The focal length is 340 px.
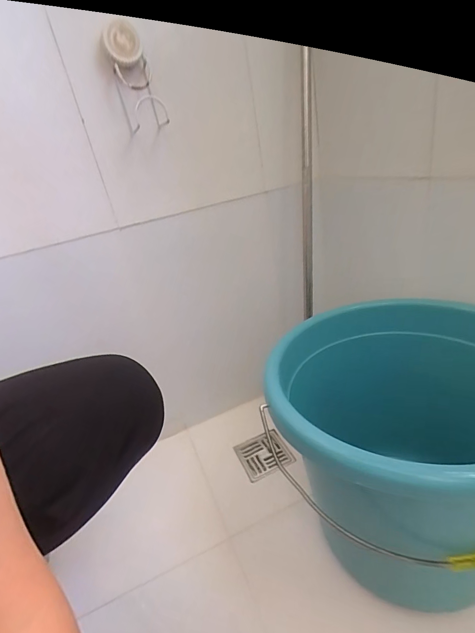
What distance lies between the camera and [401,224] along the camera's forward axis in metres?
0.71

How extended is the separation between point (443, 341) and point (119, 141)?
613 millimetres

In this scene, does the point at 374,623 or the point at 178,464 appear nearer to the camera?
the point at 374,623

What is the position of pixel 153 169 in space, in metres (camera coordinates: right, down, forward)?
(-0.158, -0.277, 0.632)

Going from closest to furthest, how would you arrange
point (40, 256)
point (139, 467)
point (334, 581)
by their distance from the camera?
point (334, 581) < point (40, 256) < point (139, 467)

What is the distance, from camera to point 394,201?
648 millimetres

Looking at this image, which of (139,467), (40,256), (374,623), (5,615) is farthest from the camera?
(139,467)

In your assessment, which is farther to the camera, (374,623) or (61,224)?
(61,224)

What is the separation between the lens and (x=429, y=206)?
599 mm

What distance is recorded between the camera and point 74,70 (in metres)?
0.51

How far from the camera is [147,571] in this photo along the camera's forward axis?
545 mm

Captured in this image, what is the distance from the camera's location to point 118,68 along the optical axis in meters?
0.51

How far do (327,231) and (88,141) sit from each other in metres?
0.56

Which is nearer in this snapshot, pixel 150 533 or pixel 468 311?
pixel 468 311

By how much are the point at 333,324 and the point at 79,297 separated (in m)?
0.47

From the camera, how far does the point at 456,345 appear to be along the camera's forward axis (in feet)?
1.62

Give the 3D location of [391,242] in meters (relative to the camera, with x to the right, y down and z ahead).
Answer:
(0.360, -0.173, 0.784)

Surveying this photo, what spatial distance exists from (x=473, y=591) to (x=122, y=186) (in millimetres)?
782

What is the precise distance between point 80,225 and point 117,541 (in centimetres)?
55.6

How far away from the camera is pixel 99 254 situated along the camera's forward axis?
1.979ft

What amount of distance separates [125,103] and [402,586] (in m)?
0.82

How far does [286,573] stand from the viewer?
52.0 cm

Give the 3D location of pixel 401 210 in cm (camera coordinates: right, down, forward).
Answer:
(32.5, -21.1, 66.6)
